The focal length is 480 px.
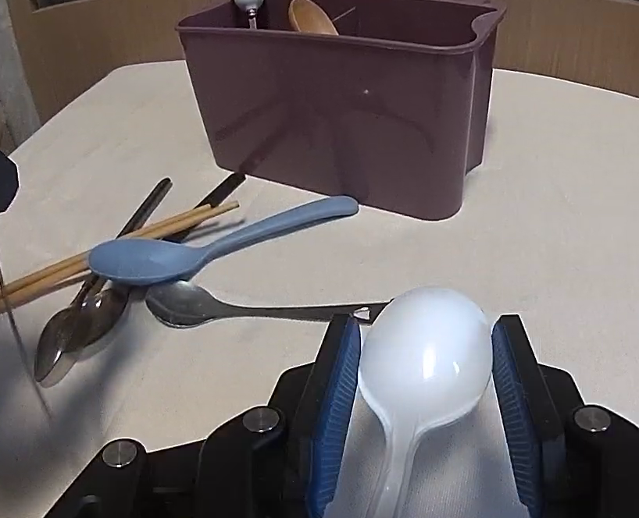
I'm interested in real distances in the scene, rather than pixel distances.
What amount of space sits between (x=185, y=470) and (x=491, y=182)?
254mm

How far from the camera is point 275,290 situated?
0.242 metres

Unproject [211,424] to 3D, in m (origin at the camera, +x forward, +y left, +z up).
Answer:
(0.193, 0.048, -0.070)

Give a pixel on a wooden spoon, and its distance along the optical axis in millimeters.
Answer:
(312, 17), 231 millimeters

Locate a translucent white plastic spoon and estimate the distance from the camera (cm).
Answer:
[426,359], 12.0 cm

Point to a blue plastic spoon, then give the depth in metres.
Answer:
(171, 257), 0.251 metres

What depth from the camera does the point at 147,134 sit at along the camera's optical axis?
1.257 feet

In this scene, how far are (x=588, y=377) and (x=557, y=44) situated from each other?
0.303m

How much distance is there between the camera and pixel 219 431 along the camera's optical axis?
8.3 cm

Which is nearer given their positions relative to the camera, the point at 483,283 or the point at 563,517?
the point at 563,517

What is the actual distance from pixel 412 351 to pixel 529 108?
11.54 inches

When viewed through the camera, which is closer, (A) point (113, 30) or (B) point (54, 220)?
(B) point (54, 220)

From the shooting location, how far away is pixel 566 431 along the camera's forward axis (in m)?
0.073

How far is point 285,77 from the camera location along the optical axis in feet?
0.795

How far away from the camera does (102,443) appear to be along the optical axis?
7.50 inches

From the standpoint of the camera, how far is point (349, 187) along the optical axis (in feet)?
0.909

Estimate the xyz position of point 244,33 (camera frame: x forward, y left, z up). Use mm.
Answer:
(234, 44, 116)

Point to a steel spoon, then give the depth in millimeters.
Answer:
(217, 309), 237 millimeters

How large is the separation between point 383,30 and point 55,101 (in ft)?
1.898

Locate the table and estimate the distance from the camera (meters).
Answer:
(585, 238), 0.235 meters

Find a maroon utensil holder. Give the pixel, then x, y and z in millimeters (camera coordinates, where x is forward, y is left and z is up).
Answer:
(343, 105), at (237, -11, 78)

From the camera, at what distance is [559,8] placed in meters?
0.322

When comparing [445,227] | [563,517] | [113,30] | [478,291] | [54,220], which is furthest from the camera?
[113,30]
